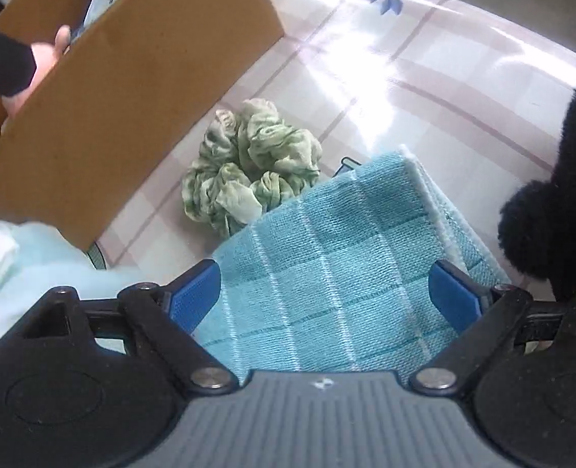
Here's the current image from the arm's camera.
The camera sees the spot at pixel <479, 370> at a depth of 6.8 cm.
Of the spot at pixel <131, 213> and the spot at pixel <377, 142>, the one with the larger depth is the spot at pixel <131, 213>.
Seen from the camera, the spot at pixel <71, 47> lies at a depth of 17.9 cm.
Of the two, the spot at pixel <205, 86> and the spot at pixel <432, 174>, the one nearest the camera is the spot at pixel <432, 174>.
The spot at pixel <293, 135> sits 21.1 cm from the camera.
